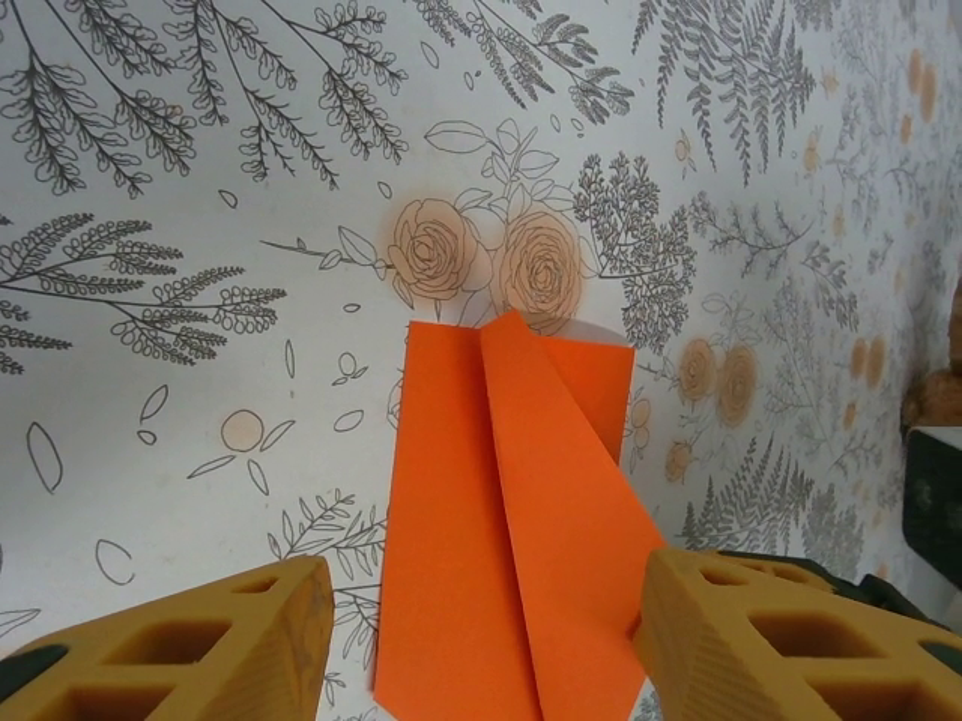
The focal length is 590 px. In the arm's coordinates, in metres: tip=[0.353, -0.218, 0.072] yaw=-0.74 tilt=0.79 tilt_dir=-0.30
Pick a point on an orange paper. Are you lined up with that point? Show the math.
Orange paper: at (456, 660)
Where the gripper would land if it went straight down: (308, 486)
Error right in the picture ≈ 0.042 m
Error up in the picture ≈ -0.066 m
Picture right, in the arm's axes = (cos(yaw), sin(yaw)) = (cos(-0.74), sin(-0.74)) = (0.738, -0.674)
Picture up, in the arm's axes = (-sin(yaw), cos(yaw)) = (0.674, 0.738)
Move = error right × picture right + error up × picture up = 0.042 × (0.738, -0.674) + (-0.066) × (0.674, 0.738) = (-0.013, -0.077) m
Goal = tip + move = (0.353, -0.218) + (-0.013, -0.077) = (0.340, -0.295) m
Length of the move = √((-0.013)² + (-0.077)²) = 0.078 m
Lined up (within 0.02 m)? 0.078 ≥ 0.02, so no
